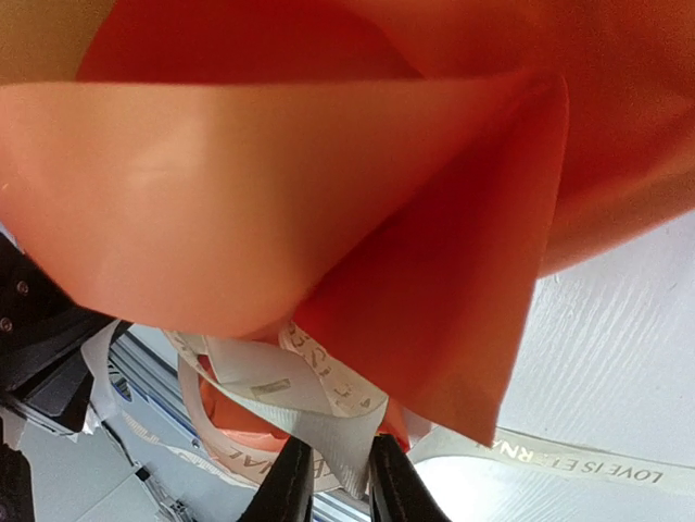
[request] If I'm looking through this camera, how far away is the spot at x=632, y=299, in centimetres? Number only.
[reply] 11
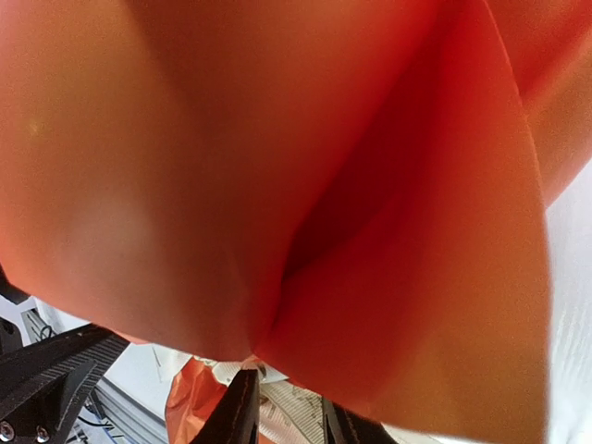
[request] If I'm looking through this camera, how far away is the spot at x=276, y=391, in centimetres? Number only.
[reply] 9
